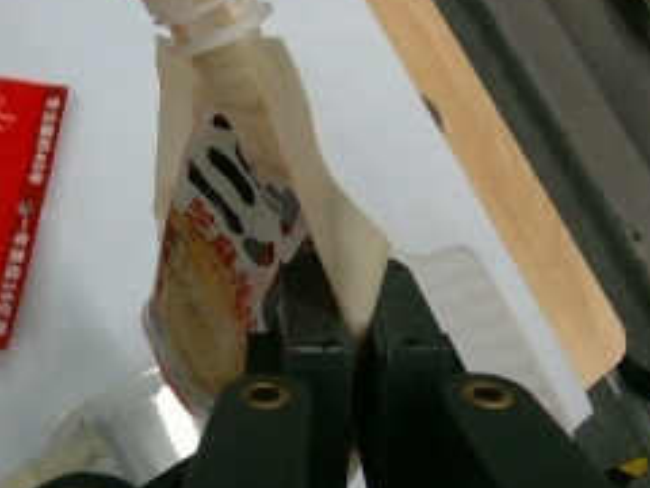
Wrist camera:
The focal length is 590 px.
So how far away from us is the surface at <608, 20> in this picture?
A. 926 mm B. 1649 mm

B.

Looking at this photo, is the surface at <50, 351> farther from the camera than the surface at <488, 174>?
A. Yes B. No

B.

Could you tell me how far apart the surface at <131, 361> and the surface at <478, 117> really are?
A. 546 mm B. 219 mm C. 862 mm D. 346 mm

D.

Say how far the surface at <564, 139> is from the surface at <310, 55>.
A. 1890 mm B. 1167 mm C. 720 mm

B.

